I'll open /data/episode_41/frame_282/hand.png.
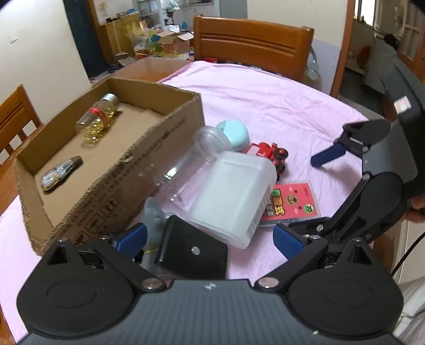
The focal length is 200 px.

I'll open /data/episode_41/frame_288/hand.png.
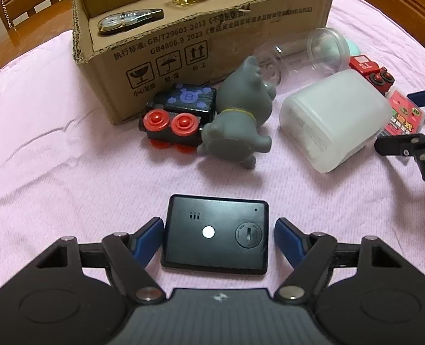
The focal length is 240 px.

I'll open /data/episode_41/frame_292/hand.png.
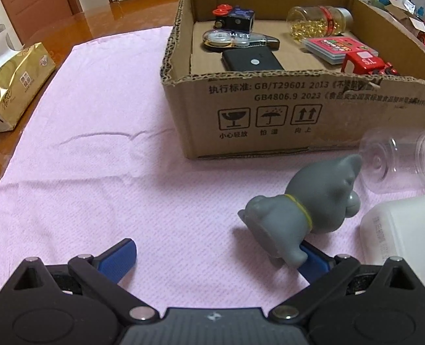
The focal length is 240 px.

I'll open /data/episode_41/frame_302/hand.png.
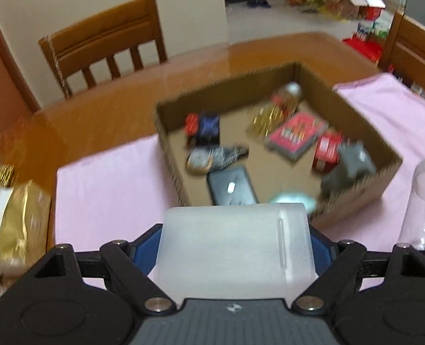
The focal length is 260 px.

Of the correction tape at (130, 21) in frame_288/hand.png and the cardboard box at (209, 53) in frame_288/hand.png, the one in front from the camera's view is the cardboard box.
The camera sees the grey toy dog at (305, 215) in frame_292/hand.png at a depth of 4.6 inches.
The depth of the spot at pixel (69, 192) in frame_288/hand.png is 6.8 inches.
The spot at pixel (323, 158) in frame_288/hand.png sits 6.2 inches from the camera.
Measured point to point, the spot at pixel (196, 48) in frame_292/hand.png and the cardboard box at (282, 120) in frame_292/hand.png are 6.2 inches apart.
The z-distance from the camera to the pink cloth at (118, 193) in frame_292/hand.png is 6.9 inches.
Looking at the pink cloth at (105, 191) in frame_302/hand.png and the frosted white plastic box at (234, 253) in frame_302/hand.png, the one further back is the pink cloth.
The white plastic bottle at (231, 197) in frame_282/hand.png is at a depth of 6.7 inches.
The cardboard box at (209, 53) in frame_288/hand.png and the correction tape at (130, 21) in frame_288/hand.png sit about 5.7 inches from each other.
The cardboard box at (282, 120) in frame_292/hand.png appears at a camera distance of 6.0 inches.
